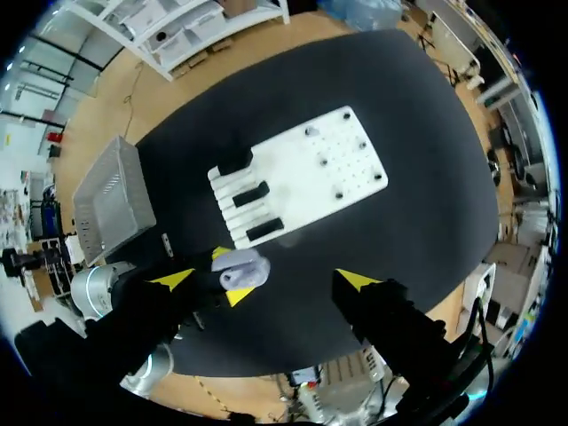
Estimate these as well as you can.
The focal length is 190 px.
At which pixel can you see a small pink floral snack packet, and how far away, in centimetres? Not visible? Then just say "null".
null

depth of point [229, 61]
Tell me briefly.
Around 111.1 cm.

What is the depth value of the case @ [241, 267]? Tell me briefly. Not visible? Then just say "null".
That's 17.3 cm.

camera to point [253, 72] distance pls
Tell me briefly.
That's 32.4 cm.

